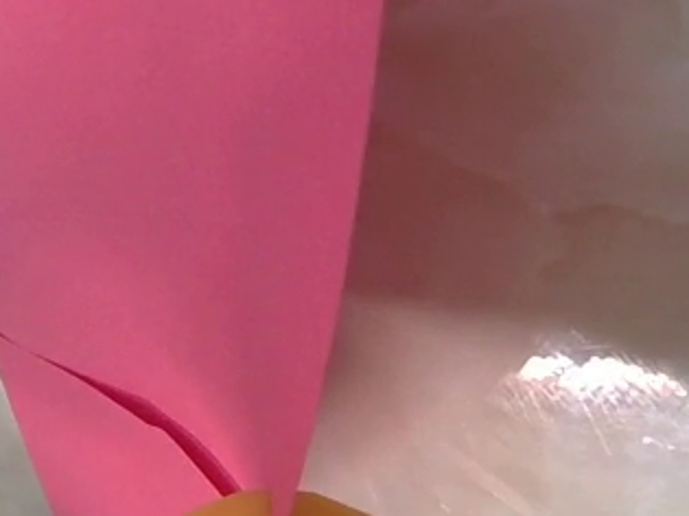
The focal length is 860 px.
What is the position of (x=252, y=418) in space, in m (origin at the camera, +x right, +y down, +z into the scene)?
(-0.015, 0.026, 0.140)

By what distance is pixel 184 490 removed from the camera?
0.509 feet

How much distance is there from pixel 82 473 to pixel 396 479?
7.5 centimetres

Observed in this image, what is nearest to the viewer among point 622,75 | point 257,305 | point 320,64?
point 622,75

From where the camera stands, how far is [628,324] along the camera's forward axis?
10.0 cm

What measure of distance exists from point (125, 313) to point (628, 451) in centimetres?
8.2

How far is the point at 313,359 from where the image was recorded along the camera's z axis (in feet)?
0.424

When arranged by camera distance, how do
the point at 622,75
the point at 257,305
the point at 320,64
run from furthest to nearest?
the point at 257,305 > the point at 320,64 > the point at 622,75

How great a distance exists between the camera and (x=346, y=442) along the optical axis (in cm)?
13.0

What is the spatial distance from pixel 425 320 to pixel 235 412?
0.141 ft

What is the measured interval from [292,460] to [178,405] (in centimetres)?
2.3

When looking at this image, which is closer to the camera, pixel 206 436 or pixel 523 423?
pixel 523 423

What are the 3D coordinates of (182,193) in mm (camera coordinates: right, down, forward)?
(-24, -10, 128)

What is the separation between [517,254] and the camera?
0.340 ft

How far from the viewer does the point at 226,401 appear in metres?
0.142

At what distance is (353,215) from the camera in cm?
11.7

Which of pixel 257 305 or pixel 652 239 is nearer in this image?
pixel 652 239

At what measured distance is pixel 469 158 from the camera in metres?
0.101

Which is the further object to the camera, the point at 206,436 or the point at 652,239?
the point at 206,436

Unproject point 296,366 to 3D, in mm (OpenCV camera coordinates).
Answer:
(-8, 16, 131)

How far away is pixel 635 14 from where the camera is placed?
0.282ft

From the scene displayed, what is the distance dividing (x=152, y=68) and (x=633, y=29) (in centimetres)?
6.6

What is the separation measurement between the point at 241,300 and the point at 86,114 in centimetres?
3.8
